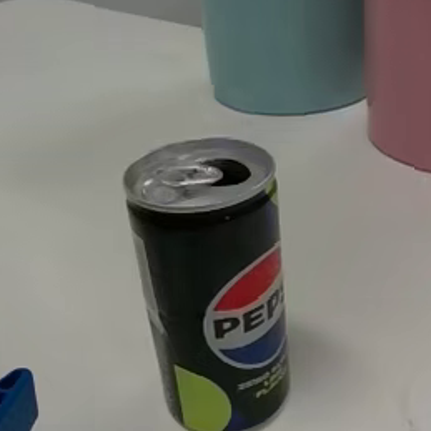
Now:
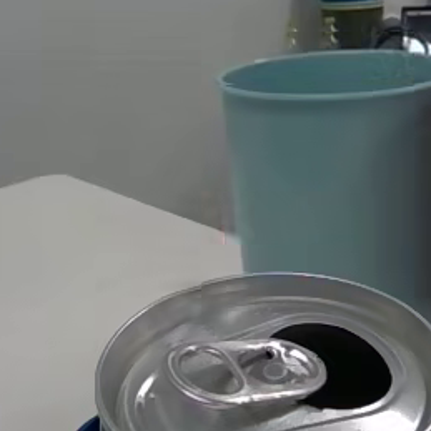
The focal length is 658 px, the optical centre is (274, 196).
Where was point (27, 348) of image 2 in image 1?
[14, 99]
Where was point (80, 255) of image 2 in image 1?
[60, 45]
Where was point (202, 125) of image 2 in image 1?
out of view
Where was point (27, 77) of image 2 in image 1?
out of view
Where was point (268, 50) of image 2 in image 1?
out of view
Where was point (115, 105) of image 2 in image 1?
out of view
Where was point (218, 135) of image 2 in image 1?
out of view
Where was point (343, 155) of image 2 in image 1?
out of view
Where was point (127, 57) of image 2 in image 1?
out of view
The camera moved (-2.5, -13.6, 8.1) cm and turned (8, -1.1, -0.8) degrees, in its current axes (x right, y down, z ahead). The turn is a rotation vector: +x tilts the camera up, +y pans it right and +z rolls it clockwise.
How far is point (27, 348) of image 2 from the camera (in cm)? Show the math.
Same point in image 1: (14, 99)
Lens distortion: small
Corrected for the turn = (14, 99) rotated by (-8, 1.1, 0.8) degrees = (32, 188)
Parallax in y = 188 - 348 = -160 px
Pixels from centre = 188 - 196 = -8 px
Depth = (focal length × move down - pixels from centre × move ahead) / parallax = (658 × (-13.6) - (-8) × 8.1) / (-160) = (-8948.8 - (-64.8)) / (-160) = -8884 / (-160) = 55.5 cm
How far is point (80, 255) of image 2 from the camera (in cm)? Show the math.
Same point in image 1: (60, 45)
Lens distortion: small
Corrected for the turn = (60, 45) rotated by (-8, 1.1, 0.8) degrees = (80, 137)
Parallax in y = 137 - 255 = -118 px
Pixels from centre = 137 - 196 = -59 px
Depth = (focal length × move down - pixels from centre × move ahead) / parallax = (658 × (-13.6) - (-59) × 8.1) / (-118) = (-8948.8 - (-477.9)) / (-118) = -8470.9 / (-118) = 71.8 cm
